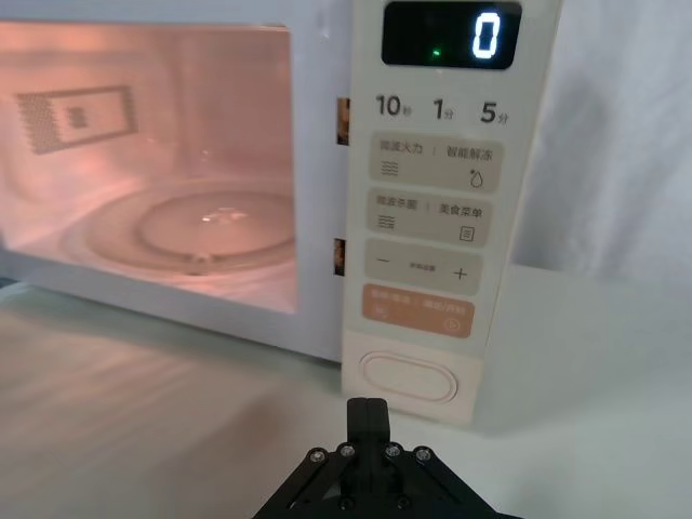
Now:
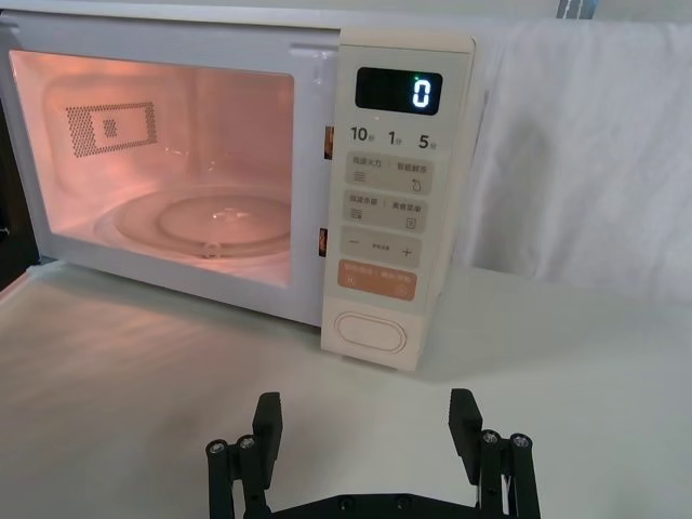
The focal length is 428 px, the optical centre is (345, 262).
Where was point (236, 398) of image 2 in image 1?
[232, 474]
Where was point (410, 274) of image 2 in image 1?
[465, 303]
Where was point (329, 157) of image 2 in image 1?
[344, 142]
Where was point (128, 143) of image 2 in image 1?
[101, 135]
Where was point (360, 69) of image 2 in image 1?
[389, 6]
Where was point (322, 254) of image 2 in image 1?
[339, 272]
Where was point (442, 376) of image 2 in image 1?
[498, 425]
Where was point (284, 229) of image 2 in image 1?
[289, 234]
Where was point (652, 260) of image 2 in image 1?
out of view
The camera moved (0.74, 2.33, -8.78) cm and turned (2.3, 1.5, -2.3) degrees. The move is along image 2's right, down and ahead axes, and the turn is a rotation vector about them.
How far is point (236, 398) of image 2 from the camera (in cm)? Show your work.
In image 1: (232, 474)
Lens distortion: small
Corrected for the turn = (232, 474) rotated by (-2.3, -1.5, 2.3) degrees = (208, 492)
Shift in y = 492 - 398 = 94 px
Pixels from centre = 492 - 262 = 230 px
Depth = (focal length · move down - pixels from centre · move ahead) / shift = (428 · 2.33 - 230 · (-8.78)) / 94 = (997.24 - (-2019.4)) / 94 = 3016.64 / 94 = 32.1 cm
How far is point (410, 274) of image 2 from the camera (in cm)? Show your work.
In image 1: (465, 303)
Lens distortion: small
Corrected for the turn = (465, 303) rotated by (-2.3, -1.5, 2.3) degrees = (451, 325)
Shift in y = 325 - 274 = 51 px
Pixels from centre = 325 - 262 = 63 px
Depth = (focal length · move down - pixels from centre · move ahead) / shift = (428 · 2.33 - 63 · (-8.78)) / 51 = (997.24 - (-553.14)) / 51 = 1550.38 / 51 = 30.4 cm
